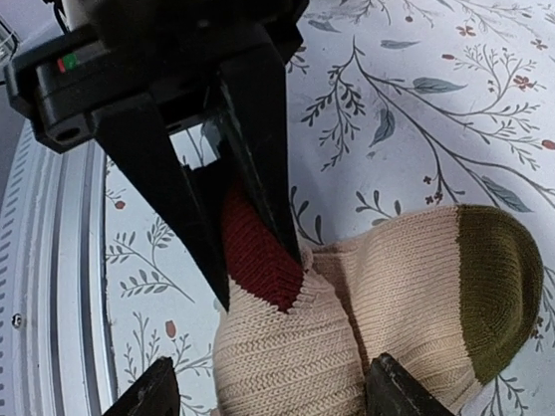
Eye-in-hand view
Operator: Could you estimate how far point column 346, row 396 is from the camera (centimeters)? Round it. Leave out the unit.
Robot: 9
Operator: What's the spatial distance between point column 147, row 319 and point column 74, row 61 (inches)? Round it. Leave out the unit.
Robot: 5
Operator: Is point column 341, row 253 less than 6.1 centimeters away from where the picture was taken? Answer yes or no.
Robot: No.
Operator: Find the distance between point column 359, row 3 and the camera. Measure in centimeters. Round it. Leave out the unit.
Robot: 23
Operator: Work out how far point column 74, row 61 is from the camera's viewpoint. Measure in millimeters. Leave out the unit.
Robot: 75
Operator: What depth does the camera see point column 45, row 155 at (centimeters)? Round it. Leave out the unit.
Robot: 25
